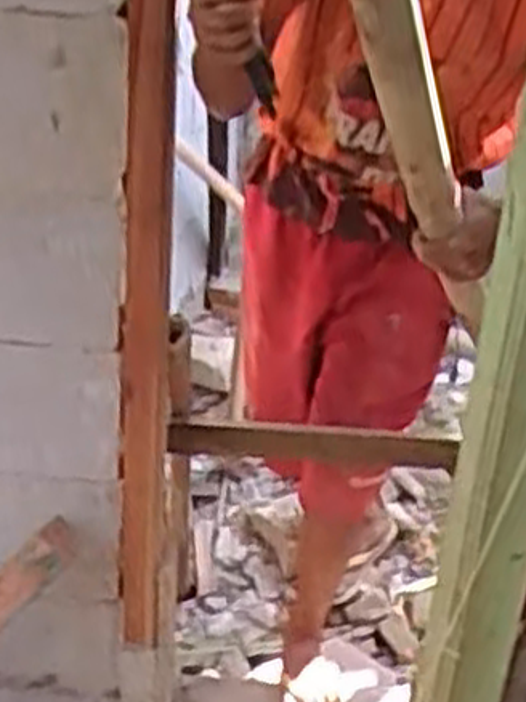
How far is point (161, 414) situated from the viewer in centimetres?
167.3

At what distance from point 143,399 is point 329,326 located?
0.35m

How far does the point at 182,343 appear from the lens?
1.64 m

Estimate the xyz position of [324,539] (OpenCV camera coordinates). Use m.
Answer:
(0.101, 0.306, 1.926)

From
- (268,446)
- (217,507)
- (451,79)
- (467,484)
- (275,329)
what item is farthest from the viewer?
(217,507)

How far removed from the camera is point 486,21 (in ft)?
5.03

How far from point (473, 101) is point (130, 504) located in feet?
2.39

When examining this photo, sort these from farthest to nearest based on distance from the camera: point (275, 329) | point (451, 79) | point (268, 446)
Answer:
point (275, 329) > point (268, 446) > point (451, 79)

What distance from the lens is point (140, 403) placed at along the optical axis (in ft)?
5.39

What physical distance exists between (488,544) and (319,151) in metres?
0.83

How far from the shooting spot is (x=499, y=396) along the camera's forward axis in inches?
38.85

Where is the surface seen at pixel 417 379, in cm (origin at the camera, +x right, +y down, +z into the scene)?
(23.5, 4.4, 182.8)

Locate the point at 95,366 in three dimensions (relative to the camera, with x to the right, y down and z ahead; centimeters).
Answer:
(-22.3, 2.1, 159.0)

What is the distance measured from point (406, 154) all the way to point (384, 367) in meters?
0.60

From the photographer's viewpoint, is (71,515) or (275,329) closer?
(71,515)

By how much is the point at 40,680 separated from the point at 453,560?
96.7 cm

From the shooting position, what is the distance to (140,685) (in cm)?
183.4

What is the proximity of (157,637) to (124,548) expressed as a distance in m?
0.17

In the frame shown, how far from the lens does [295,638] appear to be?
2057 millimetres

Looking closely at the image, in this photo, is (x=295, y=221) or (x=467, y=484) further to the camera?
(x=295, y=221)

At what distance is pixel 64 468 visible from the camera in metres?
1.69

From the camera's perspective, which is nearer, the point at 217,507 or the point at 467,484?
the point at 467,484

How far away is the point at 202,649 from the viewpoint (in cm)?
231.1
